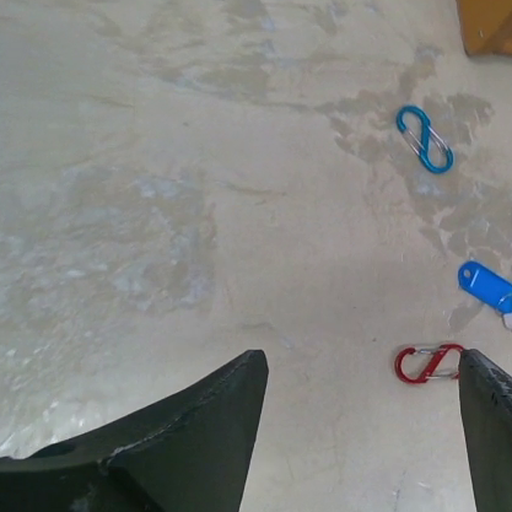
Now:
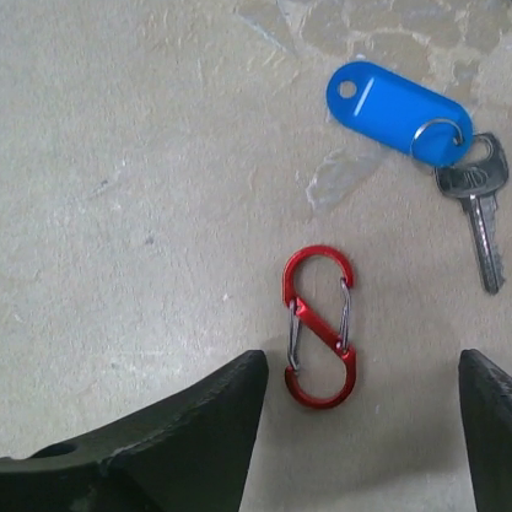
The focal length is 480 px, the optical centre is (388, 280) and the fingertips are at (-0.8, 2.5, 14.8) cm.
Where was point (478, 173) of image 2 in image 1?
out of view
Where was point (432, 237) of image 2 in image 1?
[500, 346]
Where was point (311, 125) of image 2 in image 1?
[450, 289]
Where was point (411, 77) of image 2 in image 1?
[494, 271]
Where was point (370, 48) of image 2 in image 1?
[475, 255]
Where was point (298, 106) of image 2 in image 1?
[445, 279]
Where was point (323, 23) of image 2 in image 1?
[456, 241]
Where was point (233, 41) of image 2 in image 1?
[417, 245]
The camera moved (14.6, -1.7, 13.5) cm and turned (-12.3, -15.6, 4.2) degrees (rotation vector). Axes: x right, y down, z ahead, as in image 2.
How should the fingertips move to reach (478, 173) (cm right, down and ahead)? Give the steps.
Match in image 1: out of view, so can't triangulate
Depth ≈ 15.5 cm
Right of the camera = (x - centre x) · depth / focal length = (478 - 388) · 15.5 / 480 = 2.9 cm
Down from the camera = (y - centre y) · depth / focal length = (173 - 280) · 15.5 / 480 = -3.5 cm
Offset = (right, down, depth) - fingertips = (2.9, -3.5, 15.5) - (-0.8, 2.5, 14.8) = (3.7, -6.0, 0.7) cm
Between the fingers? no
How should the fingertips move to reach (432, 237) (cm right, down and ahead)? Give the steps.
Match in image 1: (500, 346)
Lens distortion: small
Without the rotation = (500, 346) rotated by (12.3, 15.6, -4.2) degrees = (652, 229)
Disparity in x = 652 - 432 = 220 px
Pixels from centre = 652 - 388 = 264 px
Depth = (focal length · move right - pixels from centre · move ahead) / disparity = (480 · 14.6 - 264 · 13.5) / 220 = (7008 - 3564) / 220 = 3444 / 220 = 15.7 cm
Right of the camera = (x - centre x) · depth / focal length = (432 - 388) · 15.7 / 480 = 1.4 cm
Down from the camera = (y - centre y) · depth / focal length = (237 - 280) · 15.7 / 480 = -1.4 cm
Offset = (right, down, depth) - fingertips = (1.4, -1.4, 15.7) - (-0.8, 2.5, 14.8) = (2.2, -3.9, 0.9) cm
Between the fingers? no
